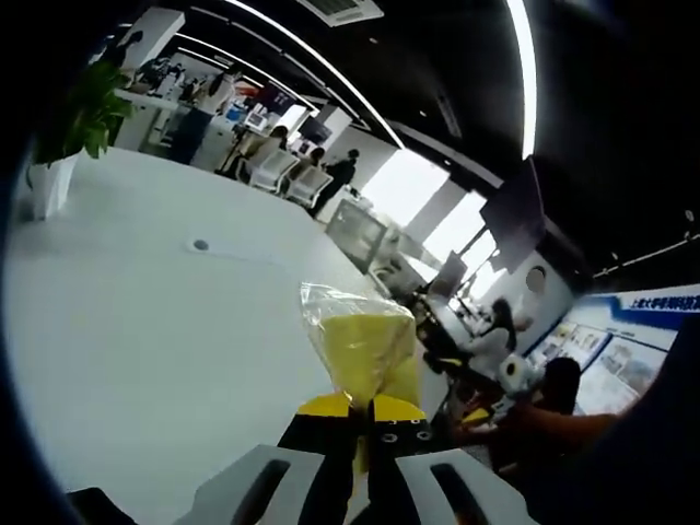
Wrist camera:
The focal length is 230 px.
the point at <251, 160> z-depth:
6.9 ft
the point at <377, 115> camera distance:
12.0 ft
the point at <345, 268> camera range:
3.0 ft
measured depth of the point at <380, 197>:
16.4 ft
